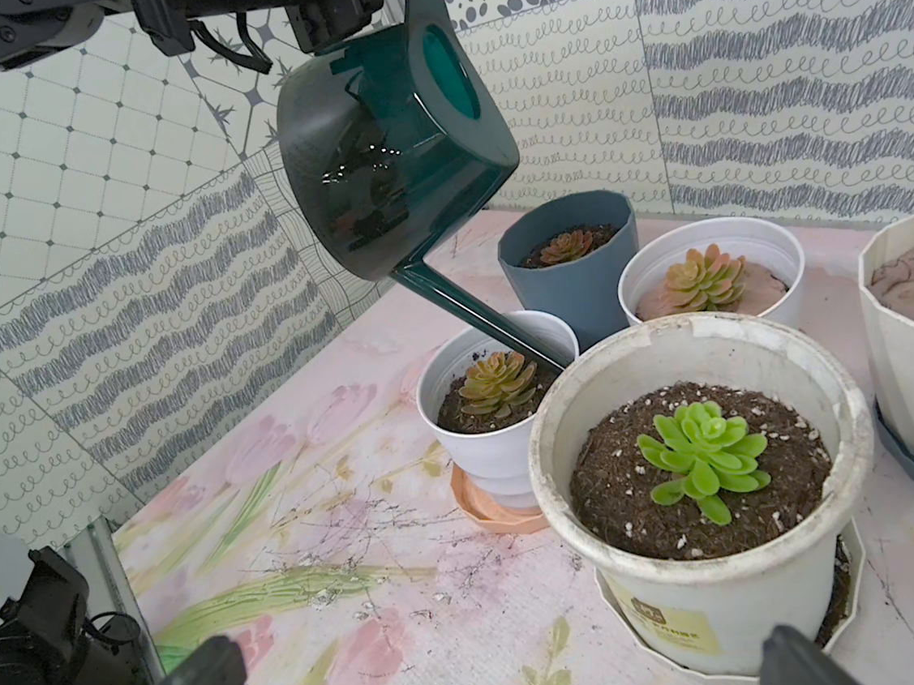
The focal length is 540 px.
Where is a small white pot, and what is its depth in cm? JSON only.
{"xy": [493, 454], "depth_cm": 37.6}
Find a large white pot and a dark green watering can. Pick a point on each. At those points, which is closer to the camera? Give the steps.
Large white pot: pixel (704, 610), depth ≈ 25.7 cm
Dark green watering can: pixel (396, 137), depth ≈ 36.1 cm
Depths: 25.7 < 36.1
Answer: large white pot
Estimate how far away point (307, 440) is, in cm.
65.7
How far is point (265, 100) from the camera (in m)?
0.743
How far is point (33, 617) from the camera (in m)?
0.387
